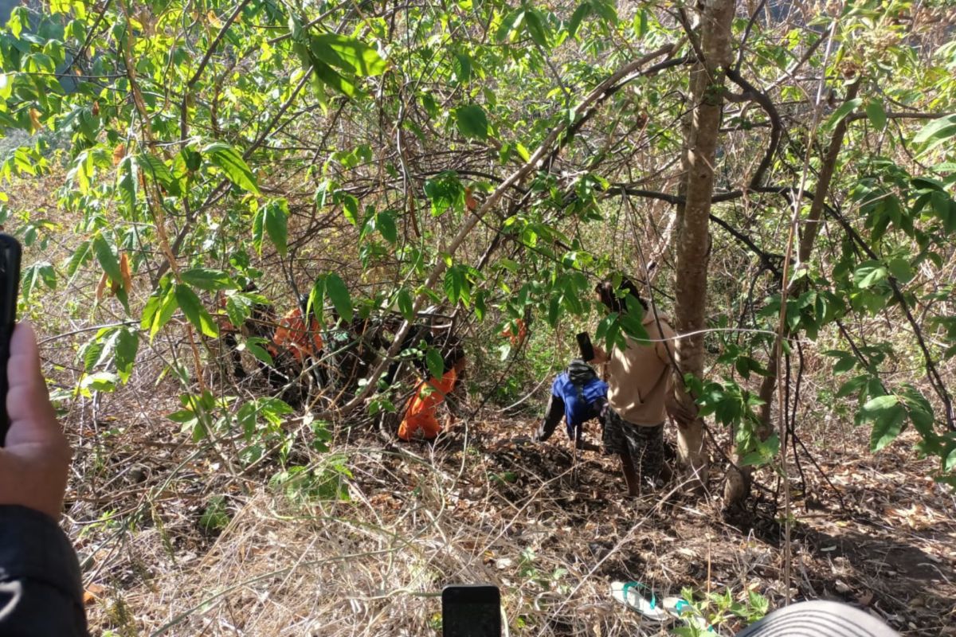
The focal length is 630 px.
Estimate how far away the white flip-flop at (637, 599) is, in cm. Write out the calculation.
Endpoints: (610, 583), (671, 617)
Real size ≈ 27.6 cm
Size in pixels = √((671 - 610)² + (617 - 583)²) = 70 px
Distance = focal length × real size / size in pixels = 630 × 27.6 / 70 = 248.4 cm
